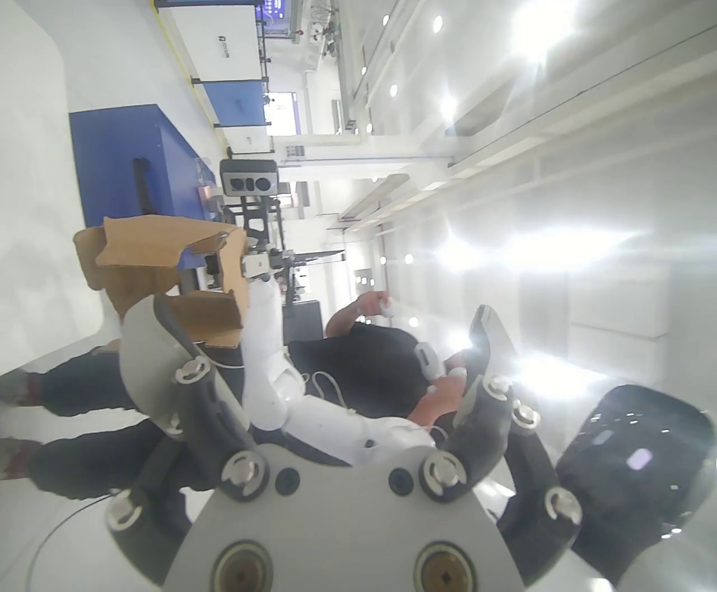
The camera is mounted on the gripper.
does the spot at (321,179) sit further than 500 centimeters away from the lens Yes.
